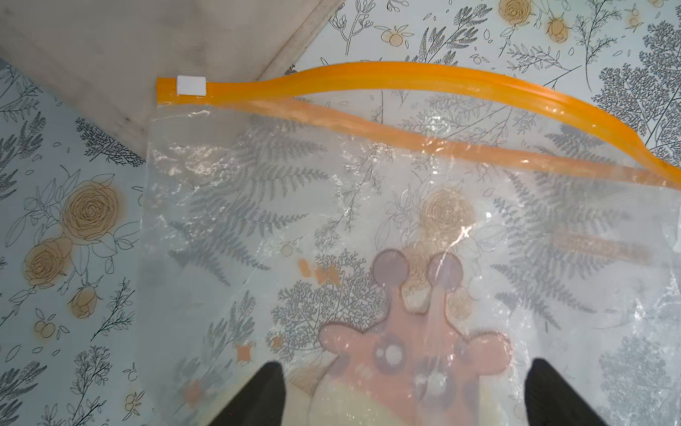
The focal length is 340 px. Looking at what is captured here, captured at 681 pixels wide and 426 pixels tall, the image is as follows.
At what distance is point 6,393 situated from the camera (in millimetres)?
269

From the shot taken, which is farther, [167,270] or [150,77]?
[167,270]

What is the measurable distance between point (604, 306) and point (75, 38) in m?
0.33

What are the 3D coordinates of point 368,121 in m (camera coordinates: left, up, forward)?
(-0.023, 0.066, 0.258)

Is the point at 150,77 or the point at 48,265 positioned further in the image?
the point at 48,265

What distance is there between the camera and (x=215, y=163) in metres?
0.27

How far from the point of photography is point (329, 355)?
242mm

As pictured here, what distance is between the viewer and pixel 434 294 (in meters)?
0.24

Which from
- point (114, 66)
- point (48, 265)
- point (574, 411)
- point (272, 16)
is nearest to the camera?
point (574, 411)

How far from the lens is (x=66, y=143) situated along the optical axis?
0.943 ft

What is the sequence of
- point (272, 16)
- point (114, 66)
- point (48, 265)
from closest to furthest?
point (114, 66)
point (272, 16)
point (48, 265)

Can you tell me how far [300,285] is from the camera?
0.822 ft

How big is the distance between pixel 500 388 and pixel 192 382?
20.4cm

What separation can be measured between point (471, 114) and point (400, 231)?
0.10m

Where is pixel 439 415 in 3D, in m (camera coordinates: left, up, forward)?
(-0.067, -0.124, 0.227)

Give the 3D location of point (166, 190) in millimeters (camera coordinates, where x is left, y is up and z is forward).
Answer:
(122, 17, 272)

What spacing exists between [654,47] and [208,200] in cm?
37.3

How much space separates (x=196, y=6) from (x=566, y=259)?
0.27m

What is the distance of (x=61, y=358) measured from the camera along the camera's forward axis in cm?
26.7

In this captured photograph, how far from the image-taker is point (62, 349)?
0.27 metres

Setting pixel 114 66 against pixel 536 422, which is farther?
pixel 114 66

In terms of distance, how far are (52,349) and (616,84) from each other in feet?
1.46

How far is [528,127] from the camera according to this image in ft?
0.79
